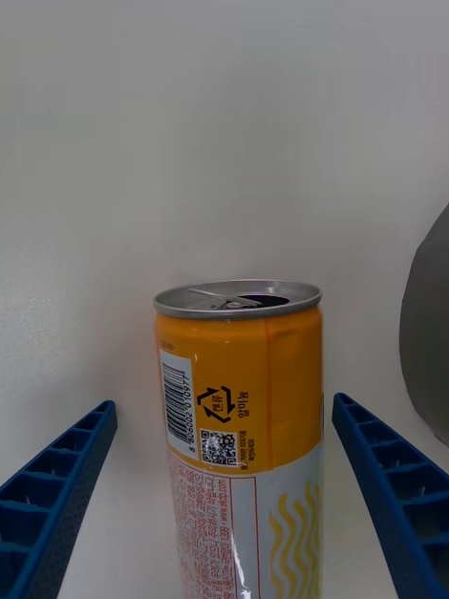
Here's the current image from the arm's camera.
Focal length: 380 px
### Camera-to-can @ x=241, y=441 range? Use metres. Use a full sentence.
The range from the camera to the can @ x=241, y=441 is 0.100 m.

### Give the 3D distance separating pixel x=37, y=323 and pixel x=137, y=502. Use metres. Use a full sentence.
distance from pixel x=37, y=323 to pixel x=137, y=502 is roughly 0.083 m

